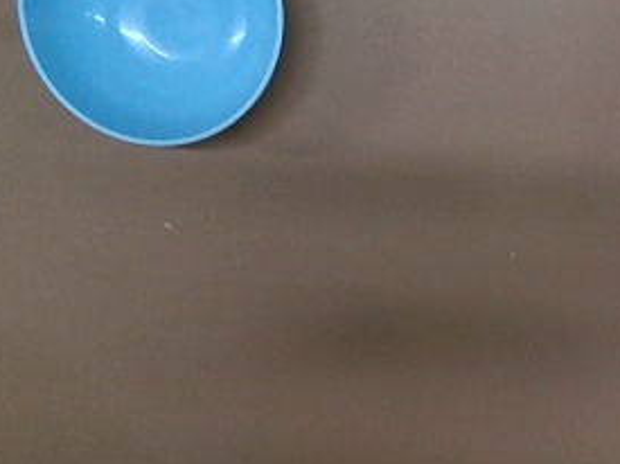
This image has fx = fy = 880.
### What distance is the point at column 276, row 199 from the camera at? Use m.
Roughly 0.526 m

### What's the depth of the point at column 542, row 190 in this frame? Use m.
Roughly 0.497 m

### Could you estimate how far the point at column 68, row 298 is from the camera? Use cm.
Roughly 56.4 cm

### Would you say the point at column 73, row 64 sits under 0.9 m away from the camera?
Yes

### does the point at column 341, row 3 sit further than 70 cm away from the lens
No

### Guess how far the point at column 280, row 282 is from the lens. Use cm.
Roughly 53.8 cm

